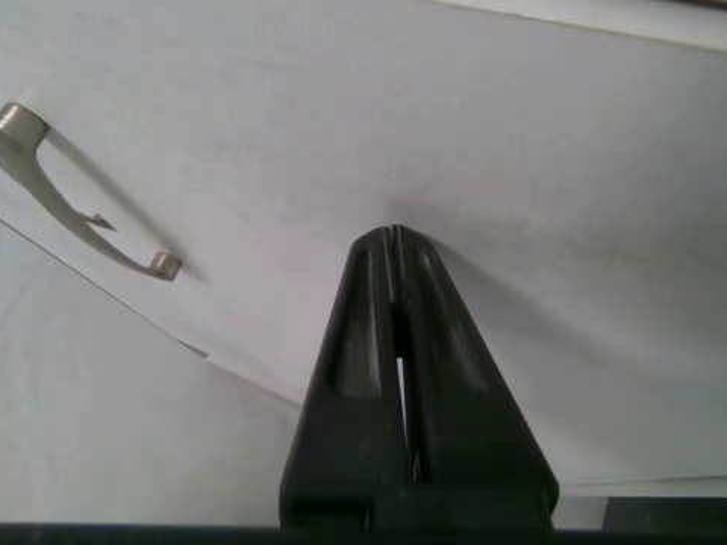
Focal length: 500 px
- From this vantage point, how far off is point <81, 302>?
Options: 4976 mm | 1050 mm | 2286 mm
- 1050 mm
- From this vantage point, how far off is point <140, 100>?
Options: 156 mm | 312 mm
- 156 mm
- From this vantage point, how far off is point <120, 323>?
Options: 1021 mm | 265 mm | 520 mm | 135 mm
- 1021 mm
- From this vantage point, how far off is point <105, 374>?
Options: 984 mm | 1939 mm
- 984 mm
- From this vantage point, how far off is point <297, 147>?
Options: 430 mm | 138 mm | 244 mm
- 138 mm
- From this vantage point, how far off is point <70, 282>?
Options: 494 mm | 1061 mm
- 1061 mm
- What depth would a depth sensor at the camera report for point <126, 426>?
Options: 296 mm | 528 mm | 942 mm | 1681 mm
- 942 mm
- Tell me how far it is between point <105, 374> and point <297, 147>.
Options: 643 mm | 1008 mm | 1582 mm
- 1008 mm
